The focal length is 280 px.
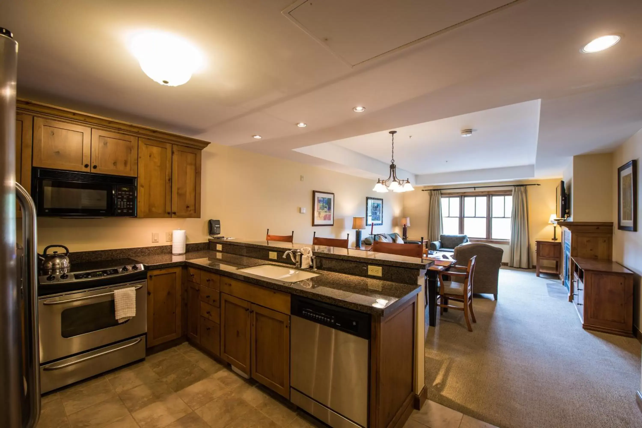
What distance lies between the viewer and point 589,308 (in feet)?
11.0

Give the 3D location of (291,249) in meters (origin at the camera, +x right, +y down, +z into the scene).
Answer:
(-0.28, 0.34, 2.62)

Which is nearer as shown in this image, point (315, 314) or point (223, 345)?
point (315, 314)

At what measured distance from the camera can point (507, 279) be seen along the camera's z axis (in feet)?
19.4

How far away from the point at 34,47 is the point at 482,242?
29.8ft

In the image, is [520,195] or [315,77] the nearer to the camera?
[315,77]

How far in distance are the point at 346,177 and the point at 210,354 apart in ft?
15.5

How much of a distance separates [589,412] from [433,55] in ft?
8.76

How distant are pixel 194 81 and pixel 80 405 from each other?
2515 mm

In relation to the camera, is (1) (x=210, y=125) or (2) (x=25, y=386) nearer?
(2) (x=25, y=386)

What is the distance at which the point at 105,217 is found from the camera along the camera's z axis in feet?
9.16

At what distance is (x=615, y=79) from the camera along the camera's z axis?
1.86m

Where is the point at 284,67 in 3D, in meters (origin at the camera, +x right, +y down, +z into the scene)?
(-0.25, -0.98, 1.85)

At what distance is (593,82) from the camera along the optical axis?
1904mm

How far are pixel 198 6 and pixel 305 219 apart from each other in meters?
4.19

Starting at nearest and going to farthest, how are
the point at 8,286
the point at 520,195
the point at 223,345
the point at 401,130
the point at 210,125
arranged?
the point at 8,286, the point at 223,345, the point at 210,125, the point at 401,130, the point at 520,195

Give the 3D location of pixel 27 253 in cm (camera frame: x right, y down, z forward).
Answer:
(-78, 11, 73)

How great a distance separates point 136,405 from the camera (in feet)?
6.58

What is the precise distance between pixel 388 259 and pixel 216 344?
176 centimetres

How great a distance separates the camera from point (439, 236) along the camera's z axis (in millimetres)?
8250

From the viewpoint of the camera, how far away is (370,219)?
7391 mm

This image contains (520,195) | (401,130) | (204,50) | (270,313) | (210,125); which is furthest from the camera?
(520,195)

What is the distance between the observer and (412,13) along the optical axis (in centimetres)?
132
